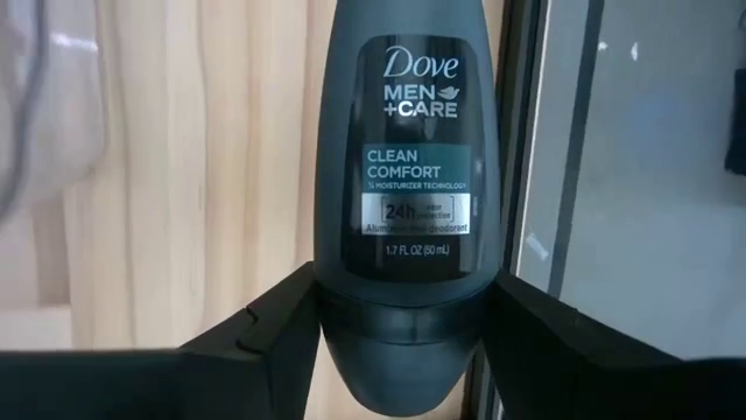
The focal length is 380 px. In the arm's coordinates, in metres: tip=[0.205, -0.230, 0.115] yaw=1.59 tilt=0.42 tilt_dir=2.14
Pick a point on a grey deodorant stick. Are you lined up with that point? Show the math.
Grey deodorant stick: at (406, 175)
Where the gripper would land: (406, 276)
Gap right in the image ≈ -0.010 m
Gap up in the image ≈ 0.030 m
Image right, in the arm's axes = (cos(yaw), sin(yaw)) = (cos(1.59), sin(1.59)) = (-0.019, 1.000)
Image up, in the arm's axes = (-sin(yaw), cos(yaw)) = (-1.000, -0.019)
Move = gap right × image right + gap up × image up = -0.010 × (-0.019, 1.000) + 0.030 × (-1.000, -0.019) = (-0.030, -0.011) m
Goal = tip + move = (0.205, -0.230) + (-0.030, -0.011) = (0.175, -0.241) m
Distance to move = √((-0.030)² + (-0.011)²) = 0.032 m
Lined up (within 0.02 m)? 0.032 ≥ 0.02, so no
